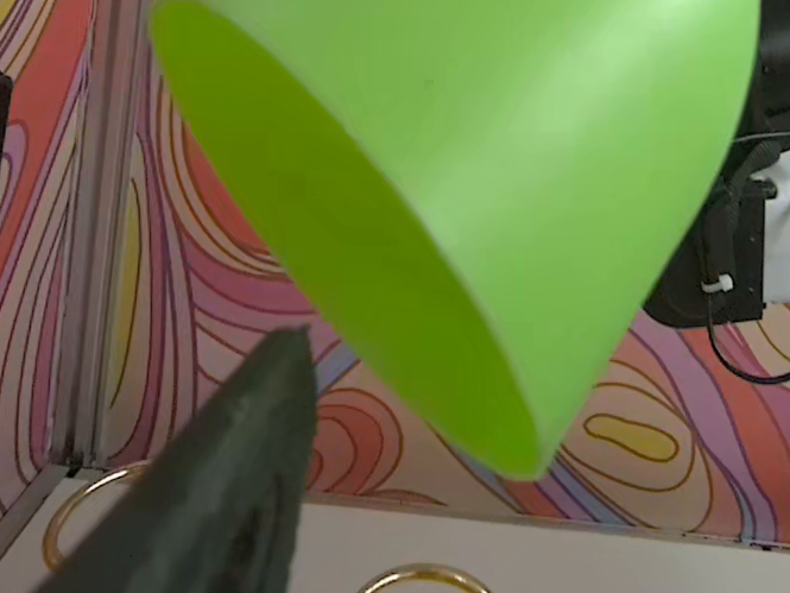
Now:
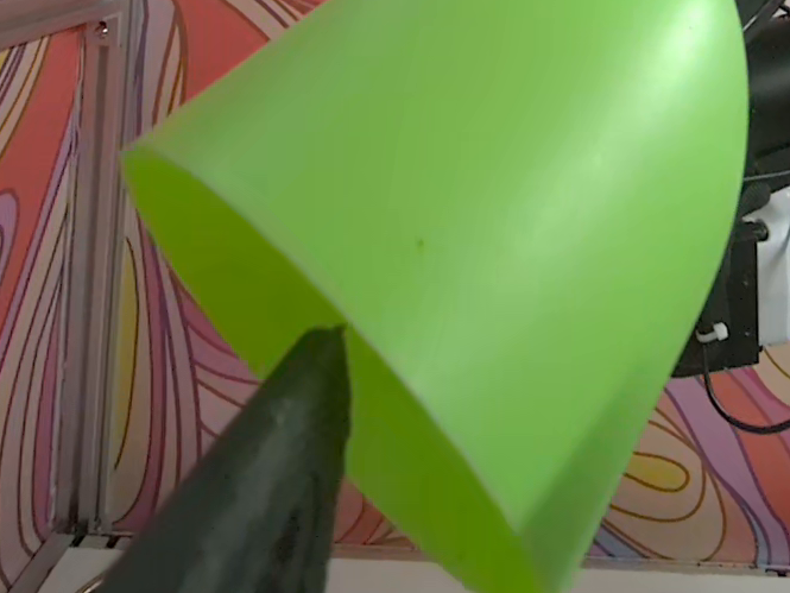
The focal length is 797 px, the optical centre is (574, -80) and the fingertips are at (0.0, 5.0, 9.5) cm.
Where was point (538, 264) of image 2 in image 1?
[545, 129]
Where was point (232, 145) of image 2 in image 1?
out of view
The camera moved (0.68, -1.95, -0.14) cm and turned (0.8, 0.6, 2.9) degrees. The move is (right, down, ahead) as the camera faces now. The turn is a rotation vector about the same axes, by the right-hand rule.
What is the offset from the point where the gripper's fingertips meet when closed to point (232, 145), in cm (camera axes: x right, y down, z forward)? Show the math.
Match in image 1: out of view, so can't triangulate
Estimated depth ≈ 9.8 cm
Right of the camera ≈ -4.2 cm
Down from the camera ≈ 2.6 cm
Offset = (right, down, depth) − fingertips = (-4.2, 2.6, 9.8) − (0.0, 5.0, 9.5) = (-4.2, -2.4, 0.3) cm
Would the fingertips close on that exact spot? no
